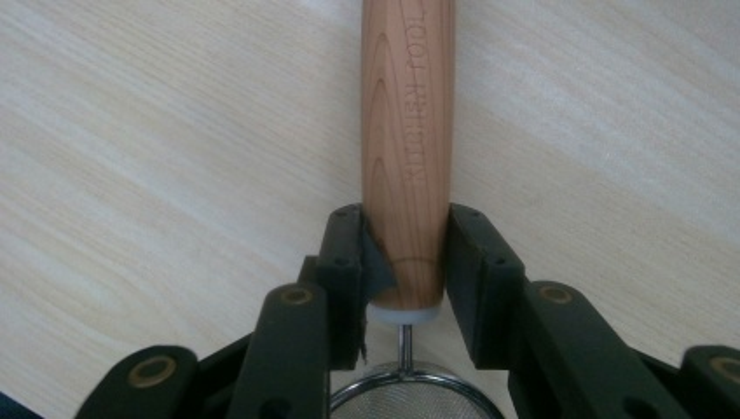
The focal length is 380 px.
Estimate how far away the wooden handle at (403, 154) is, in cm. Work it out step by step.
Actual span ≈ 2.1 cm
Endpoints: (363, 154), (451, 154)
Span in the image = 451 − 363 = 88 px
Depth = focal length × actual span / span in the image = 380 × 2.1 / 88 = 9.1 cm
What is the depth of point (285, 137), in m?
0.132
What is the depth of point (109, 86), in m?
0.136
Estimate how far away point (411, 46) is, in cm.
8.2
